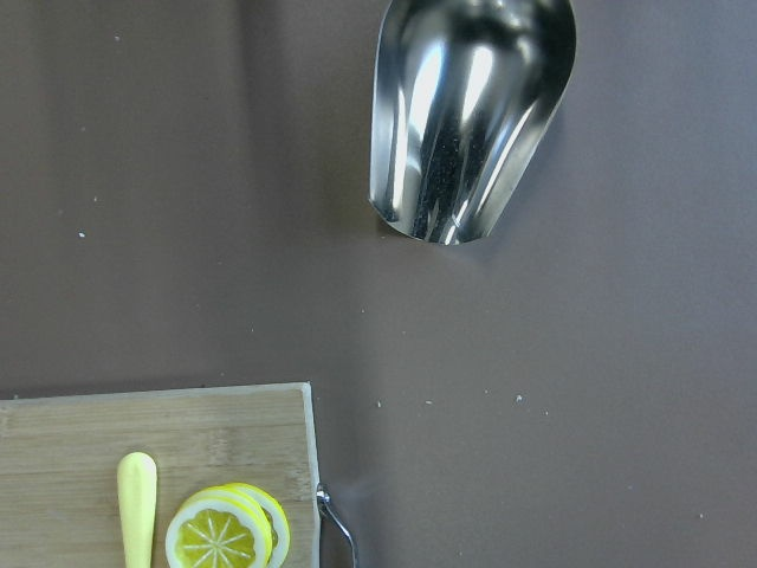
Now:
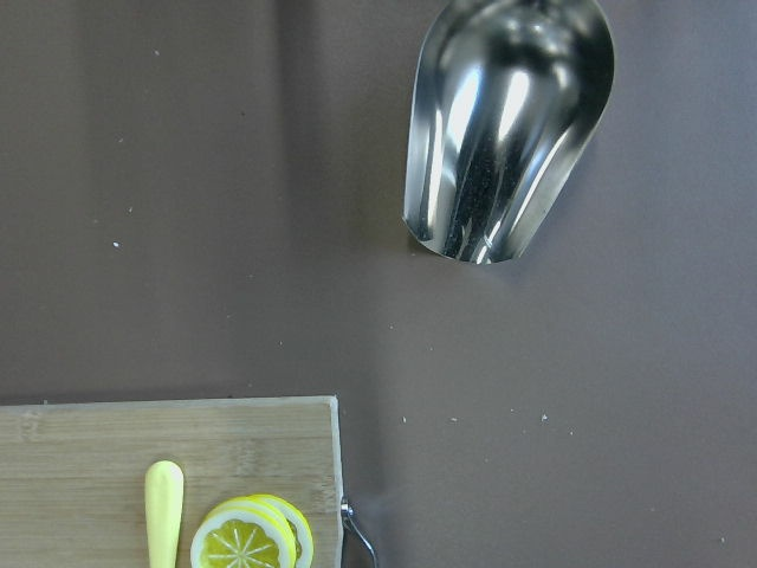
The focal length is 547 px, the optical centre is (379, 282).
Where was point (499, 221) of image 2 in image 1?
[467, 201]
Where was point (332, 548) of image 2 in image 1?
[309, 535]
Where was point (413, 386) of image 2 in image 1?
[386, 370]
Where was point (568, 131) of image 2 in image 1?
[533, 106]
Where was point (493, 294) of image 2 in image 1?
[465, 274]
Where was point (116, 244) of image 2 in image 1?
[82, 234]
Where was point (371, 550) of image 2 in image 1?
[349, 537]
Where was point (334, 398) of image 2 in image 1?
[307, 384]
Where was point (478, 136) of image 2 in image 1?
[442, 115]
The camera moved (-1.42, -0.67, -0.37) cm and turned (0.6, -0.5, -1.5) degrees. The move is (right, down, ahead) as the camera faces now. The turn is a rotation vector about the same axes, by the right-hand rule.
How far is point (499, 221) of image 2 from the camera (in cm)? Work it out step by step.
Same point in image 1: (467, 201)
Lens distortion: small
With the camera's turn undone = (467, 201) rotated by (-0.6, 0.5, 1.5) degrees = (474, 209)
Disparity in x = 474 - 499 = -25 px
Pixels from centre = 474 - 379 = 95 px
Depth = (focal length * move right - pixels from centre * move ahead) / disparity = (547 * (-1.42) - 95 * (-0.37)) / (-25) = (-776.74 - (-35.15)) / (-25) = -741.59 / (-25) = 29.7 cm
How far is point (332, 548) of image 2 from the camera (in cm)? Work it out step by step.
Same point in image 1: (309, 535)
Lens distortion: small
With the camera's turn undone = (309, 535) rotated by (-0.6, 0.5, 1.5) degrees = (307, 540)
Disparity in x = 307 - 332 = -25 px
Pixels from centre = 307 - 379 = -72 px
Depth = (focal length * move right - pixels from centre * move ahead) / disparity = (547 * (-1.42) - (-72) * (-0.37)) / (-25) = (-776.74 - 26.64) / (-25) = -803.38 / (-25) = 32.1 cm
